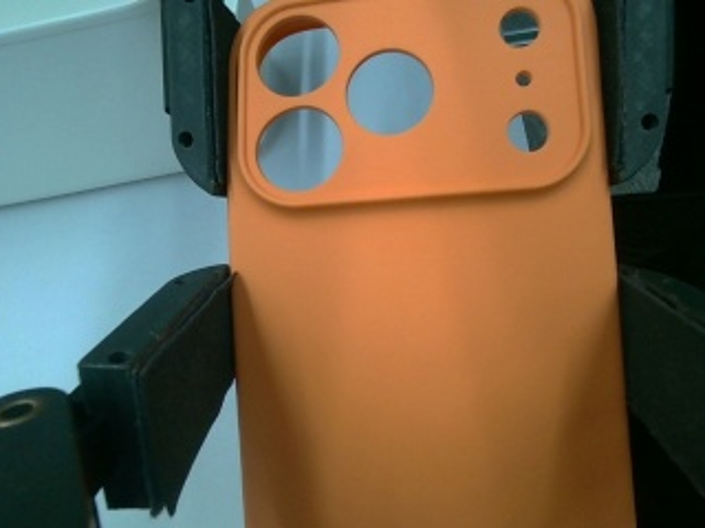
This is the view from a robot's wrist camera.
Estimate depth: the surface at [441, 309]. Roughly is fine. Answer in a sentence.

I'd estimate 9 centimeters.

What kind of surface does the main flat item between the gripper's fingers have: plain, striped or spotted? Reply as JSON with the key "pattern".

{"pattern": "plain"}

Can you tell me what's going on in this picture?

An orange phone case with camera cutouts is positioned between the dark fingers of a gripper, with pale surfaces behind it on the left.

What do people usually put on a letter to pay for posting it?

A postage stamp.

how far away is the surface at [203, 168] from the camera in this shot
Roughly is fine. Answer in a sentence.

It's about 10 centimeters away.

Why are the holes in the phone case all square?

They aren't square; they're round.

Please compute the straight-line distance between the case at [430, 364] and the surface at [82, 194]. Roughly is fine. Tell me briefly.

About 24 centimeters, straight-line.

